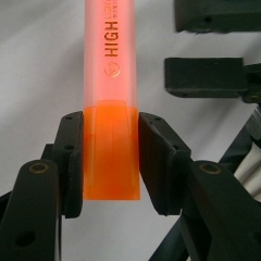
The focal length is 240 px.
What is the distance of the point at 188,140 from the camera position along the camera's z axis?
0.664ft

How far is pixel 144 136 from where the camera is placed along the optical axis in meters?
0.093

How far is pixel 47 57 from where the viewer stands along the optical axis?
5.81 inches

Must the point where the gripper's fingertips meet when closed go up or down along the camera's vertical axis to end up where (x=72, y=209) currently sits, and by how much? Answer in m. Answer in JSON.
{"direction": "down", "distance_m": 0.024}

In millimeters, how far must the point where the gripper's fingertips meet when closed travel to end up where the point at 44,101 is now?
60

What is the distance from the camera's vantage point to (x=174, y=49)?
0.676ft

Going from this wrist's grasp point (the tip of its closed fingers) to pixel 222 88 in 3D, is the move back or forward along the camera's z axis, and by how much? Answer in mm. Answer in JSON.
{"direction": "forward", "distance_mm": 23}

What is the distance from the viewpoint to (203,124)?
214 mm

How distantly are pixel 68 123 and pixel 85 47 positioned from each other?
34 millimetres

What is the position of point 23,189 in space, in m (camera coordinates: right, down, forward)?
(-0.028, 0.016, 0.058)

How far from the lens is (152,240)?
174 millimetres

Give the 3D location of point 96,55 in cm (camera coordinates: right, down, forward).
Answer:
(-1.4, -3.0, 9.5)

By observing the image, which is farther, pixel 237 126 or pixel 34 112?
pixel 237 126

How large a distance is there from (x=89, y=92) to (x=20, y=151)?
6.9cm

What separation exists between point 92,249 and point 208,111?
14.7 cm

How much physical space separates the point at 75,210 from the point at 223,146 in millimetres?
178

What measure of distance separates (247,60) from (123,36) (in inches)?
7.84

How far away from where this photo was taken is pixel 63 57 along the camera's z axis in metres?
0.153

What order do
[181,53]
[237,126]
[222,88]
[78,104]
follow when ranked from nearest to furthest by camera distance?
[222,88]
[78,104]
[181,53]
[237,126]

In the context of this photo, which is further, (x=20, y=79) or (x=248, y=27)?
(x=20, y=79)

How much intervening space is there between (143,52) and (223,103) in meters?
0.093

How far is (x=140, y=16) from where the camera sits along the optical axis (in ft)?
0.628

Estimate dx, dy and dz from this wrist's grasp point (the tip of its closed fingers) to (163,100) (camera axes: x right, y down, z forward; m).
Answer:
(0.033, -0.026, 0.082)

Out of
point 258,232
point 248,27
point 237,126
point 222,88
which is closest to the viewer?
point 258,232

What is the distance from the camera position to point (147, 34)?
0.193 metres

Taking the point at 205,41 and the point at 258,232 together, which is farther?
the point at 205,41

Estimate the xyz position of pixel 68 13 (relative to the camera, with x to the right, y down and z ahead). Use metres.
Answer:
(-0.043, -0.081, 0.159)
